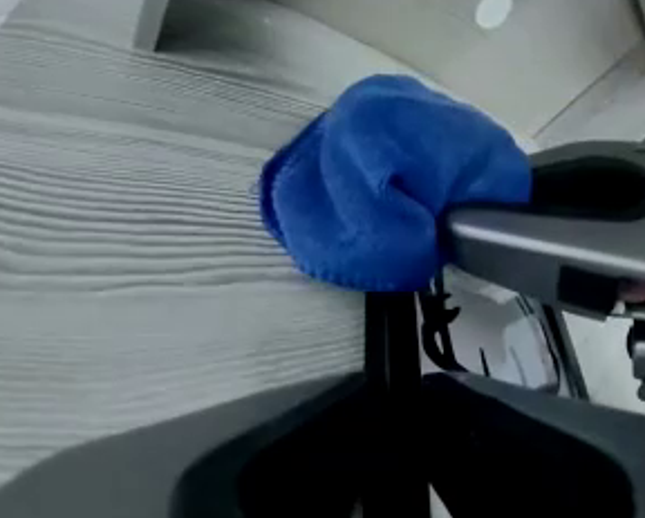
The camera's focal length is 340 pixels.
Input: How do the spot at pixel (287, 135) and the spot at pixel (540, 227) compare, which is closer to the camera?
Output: The spot at pixel (540, 227) is nearer the lens.
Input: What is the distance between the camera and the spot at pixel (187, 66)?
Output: 154 mm or so.
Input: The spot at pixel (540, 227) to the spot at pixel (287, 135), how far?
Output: approx 126 mm
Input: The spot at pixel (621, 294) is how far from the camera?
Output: 86 mm, roughly.
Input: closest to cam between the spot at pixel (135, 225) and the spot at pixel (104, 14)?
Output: I'd say the spot at pixel (135, 225).
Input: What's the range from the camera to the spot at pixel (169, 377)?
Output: Somewhere near 90 mm.
